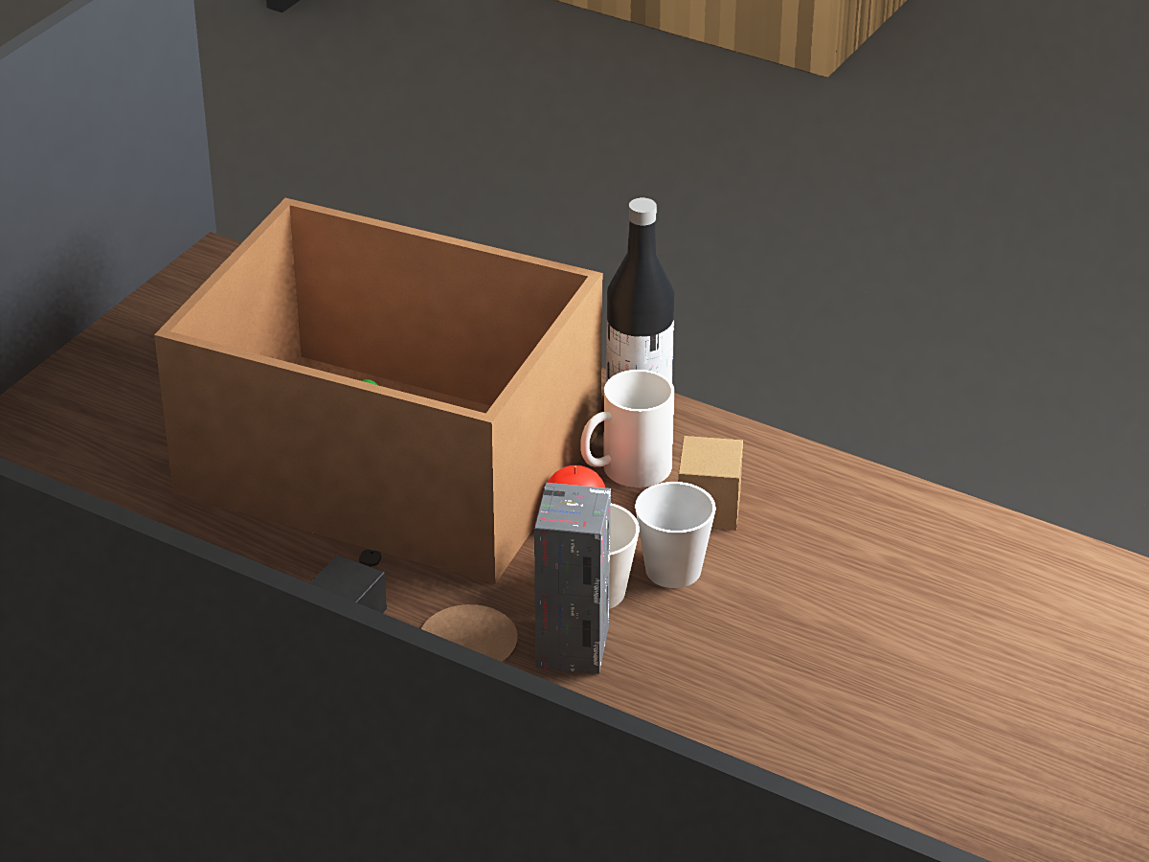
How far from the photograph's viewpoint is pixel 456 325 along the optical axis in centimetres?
298.7

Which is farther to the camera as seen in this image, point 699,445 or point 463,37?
point 463,37

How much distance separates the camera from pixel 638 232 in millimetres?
2840

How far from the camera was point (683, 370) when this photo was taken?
14.532 feet

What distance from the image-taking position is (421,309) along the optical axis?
2.995 meters

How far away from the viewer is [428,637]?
220.7 cm

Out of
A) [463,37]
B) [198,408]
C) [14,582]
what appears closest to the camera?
[14,582]

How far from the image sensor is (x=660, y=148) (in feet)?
16.434

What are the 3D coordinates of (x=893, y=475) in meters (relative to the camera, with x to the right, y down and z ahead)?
(0.365, 0.051, 2.940)

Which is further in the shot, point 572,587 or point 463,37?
point 463,37

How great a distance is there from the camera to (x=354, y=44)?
210.08 inches

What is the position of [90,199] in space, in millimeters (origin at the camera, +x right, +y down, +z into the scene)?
(-582, -278, 3092)

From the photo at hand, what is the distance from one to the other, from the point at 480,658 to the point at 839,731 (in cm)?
55.9

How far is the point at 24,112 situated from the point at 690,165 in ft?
7.243

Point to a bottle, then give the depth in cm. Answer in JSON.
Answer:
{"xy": [640, 302], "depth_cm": 287.3}

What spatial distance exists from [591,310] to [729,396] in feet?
4.992

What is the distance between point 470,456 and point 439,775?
499mm

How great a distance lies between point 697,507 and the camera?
2787mm
